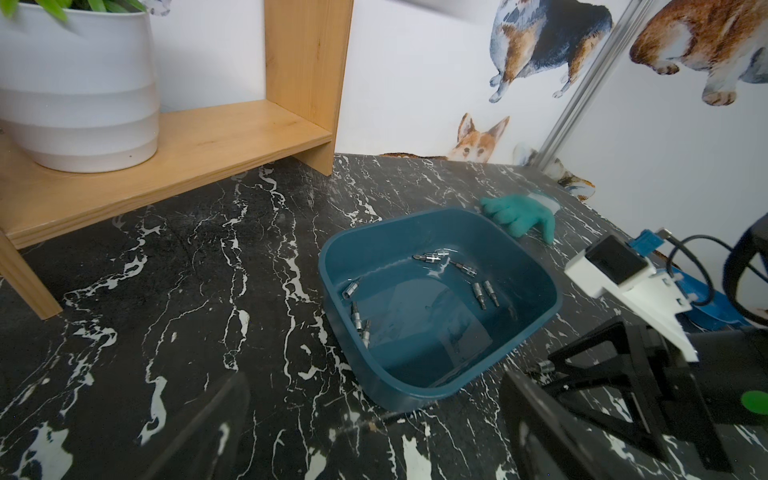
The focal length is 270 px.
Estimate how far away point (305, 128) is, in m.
0.422
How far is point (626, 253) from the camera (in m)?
0.218
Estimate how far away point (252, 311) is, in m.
0.260
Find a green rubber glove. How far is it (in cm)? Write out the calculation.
Location: (518, 212)
Opposite edges: (483, 209), (555, 223)
Size in pixels = √((555 − 483)² + (223 − 209)²) = 73 px
True size ≈ 13.6 cm
Depth = focal length × true size ÷ size in pixels = 270 × 13.6 ÷ 73 = 50.3 cm
